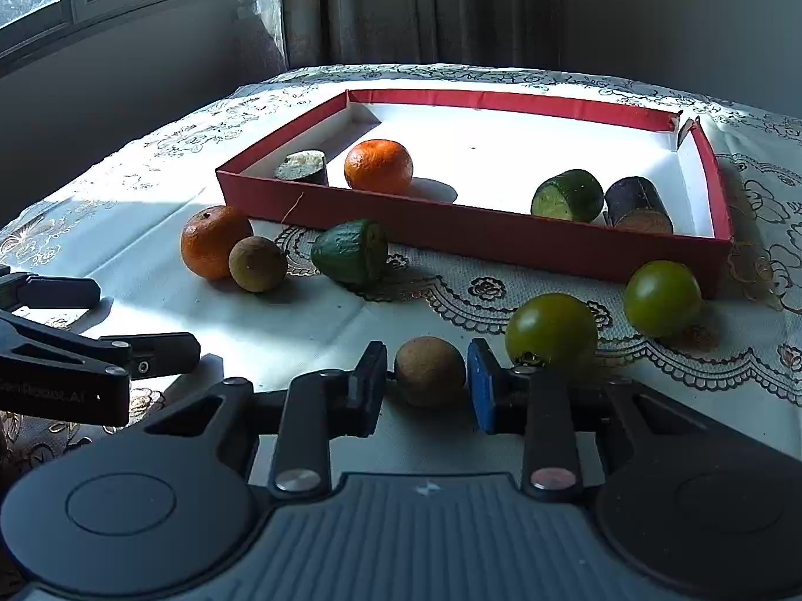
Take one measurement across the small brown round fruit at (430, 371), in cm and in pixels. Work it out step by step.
True span ≈ 2.7 cm
Endpoints: (430, 336), (430, 409)
Span in the image = 409 - 336 = 73 px
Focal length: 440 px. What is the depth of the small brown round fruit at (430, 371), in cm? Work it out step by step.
Depth = focal length · true span / span in the image = 440 · 2.7 / 73 = 16.3 cm
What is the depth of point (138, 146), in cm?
48.0
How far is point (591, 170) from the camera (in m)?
0.305
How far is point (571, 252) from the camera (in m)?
0.202
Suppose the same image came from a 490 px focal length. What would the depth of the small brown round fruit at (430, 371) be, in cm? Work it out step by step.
Depth = focal length · true span / span in the image = 490 · 2.7 / 73 = 18.1 cm
